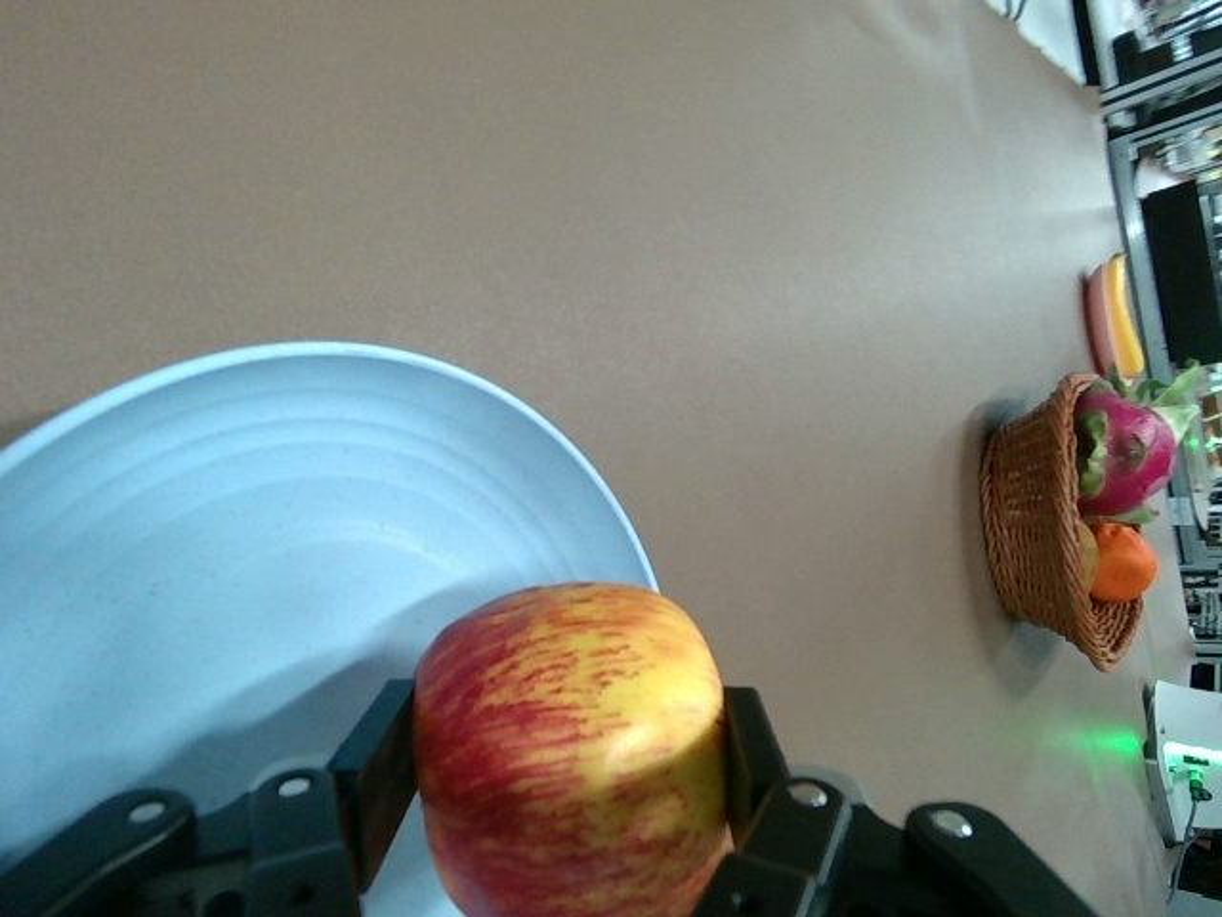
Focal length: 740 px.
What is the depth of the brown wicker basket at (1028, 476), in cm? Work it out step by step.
True size ≈ 18.0 cm
Edges: (1031, 412), (1077, 646)
Size in the image = √((1077 − 1031)² + (646 − 412)²) = 238 px
Distance = focal length × true size / size in the image = 740 × 18.0 / 238 = 56.0 cm
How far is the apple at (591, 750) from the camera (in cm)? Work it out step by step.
True size ≈ 5.7 cm
Edges: (415, 757), (722, 745)
Size in the image = √((722 − 415)² + (757 − 745)²) = 307 px
Distance = focal length × true size / size in the image = 740 × 5.7 / 307 = 13.7 cm
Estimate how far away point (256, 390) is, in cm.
15.9
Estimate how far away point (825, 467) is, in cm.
39.3
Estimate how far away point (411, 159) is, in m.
0.218
